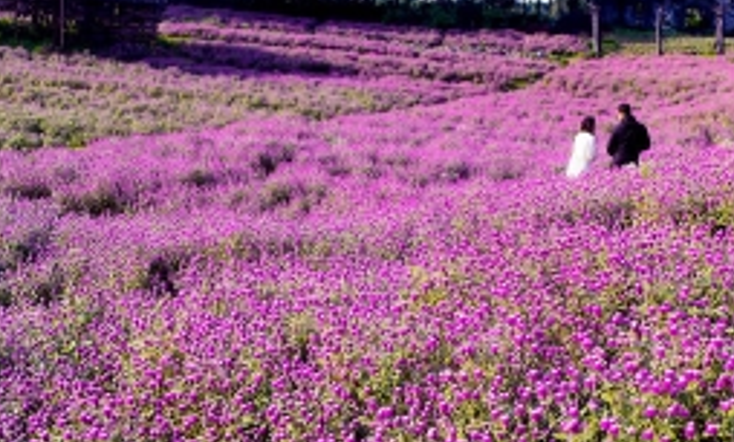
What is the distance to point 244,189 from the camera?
1563cm

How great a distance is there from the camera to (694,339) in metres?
4.79

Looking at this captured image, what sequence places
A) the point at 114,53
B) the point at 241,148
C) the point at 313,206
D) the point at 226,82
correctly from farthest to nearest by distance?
the point at 114,53 > the point at 226,82 > the point at 241,148 > the point at 313,206

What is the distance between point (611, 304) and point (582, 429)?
5.63 ft

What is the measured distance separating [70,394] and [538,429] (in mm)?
3040

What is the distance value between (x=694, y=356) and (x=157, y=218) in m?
10.1

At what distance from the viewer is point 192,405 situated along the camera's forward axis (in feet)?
18.3

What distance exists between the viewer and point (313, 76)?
3697 centimetres

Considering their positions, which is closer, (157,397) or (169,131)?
(157,397)

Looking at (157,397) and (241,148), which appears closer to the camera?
(157,397)

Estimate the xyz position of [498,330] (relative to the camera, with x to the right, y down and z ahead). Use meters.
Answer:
(0.77, 0.64, 5.48)

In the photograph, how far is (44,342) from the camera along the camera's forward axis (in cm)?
720

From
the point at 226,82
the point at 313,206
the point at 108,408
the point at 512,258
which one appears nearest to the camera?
the point at 108,408

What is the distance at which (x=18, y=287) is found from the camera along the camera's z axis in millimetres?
9512

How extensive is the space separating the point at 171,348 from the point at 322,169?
11.5 metres

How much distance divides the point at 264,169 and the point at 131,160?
7.71 ft

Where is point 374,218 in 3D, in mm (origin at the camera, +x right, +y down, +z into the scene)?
(119, -32, 11912)

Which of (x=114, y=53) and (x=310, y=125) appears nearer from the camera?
(x=310, y=125)

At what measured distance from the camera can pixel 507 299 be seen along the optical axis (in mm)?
6192

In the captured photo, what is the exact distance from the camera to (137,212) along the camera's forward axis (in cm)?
1479

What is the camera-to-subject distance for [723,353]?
443 centimetres

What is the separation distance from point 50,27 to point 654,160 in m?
34.6

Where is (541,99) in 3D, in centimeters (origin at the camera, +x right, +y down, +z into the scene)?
(607, -419, 3244)
